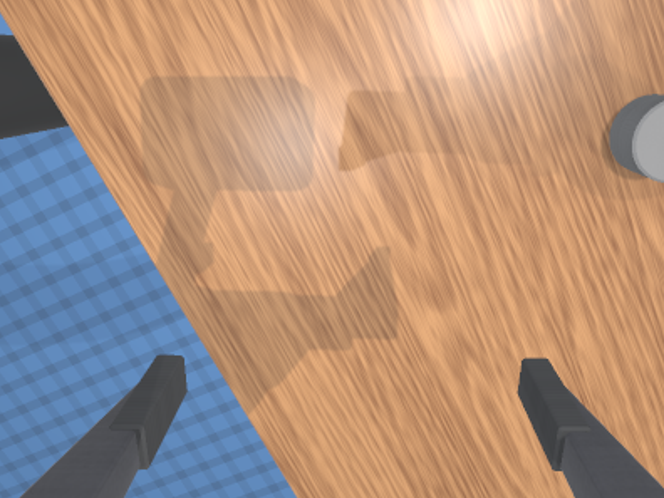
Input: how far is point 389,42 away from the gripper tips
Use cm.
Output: 15.7
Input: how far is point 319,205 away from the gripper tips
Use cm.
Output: 14.0
